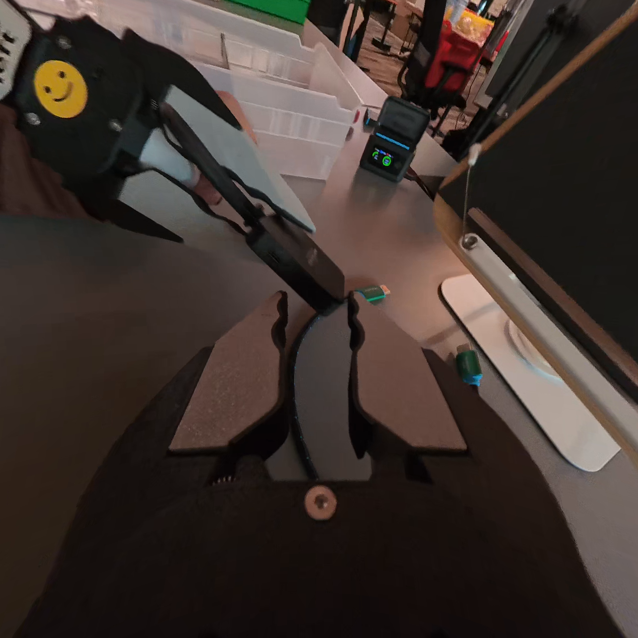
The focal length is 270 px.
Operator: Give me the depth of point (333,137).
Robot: 0.336 m
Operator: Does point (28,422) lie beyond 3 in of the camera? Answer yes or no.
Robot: yes
